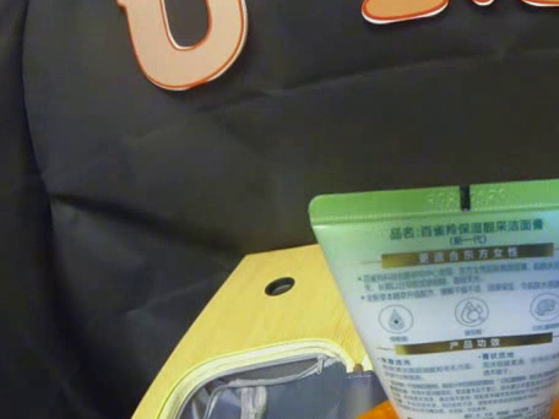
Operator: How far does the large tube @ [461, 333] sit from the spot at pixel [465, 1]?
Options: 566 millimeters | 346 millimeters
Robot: 566 millimeters
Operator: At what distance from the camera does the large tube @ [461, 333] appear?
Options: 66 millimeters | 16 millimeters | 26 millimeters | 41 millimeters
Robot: 66 millimeters
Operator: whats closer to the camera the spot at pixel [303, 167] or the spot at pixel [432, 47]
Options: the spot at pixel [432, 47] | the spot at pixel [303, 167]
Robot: the spot at pixel [432, 47]
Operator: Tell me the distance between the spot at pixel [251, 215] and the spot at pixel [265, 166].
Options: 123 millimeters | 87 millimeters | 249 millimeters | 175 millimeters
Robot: 123 millimeters
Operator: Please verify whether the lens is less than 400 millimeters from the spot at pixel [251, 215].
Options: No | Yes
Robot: No
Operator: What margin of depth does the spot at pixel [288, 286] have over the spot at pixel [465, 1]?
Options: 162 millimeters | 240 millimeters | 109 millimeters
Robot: 240 millimeters
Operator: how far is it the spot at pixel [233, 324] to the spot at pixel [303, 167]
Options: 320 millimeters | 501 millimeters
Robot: 320 millimeters
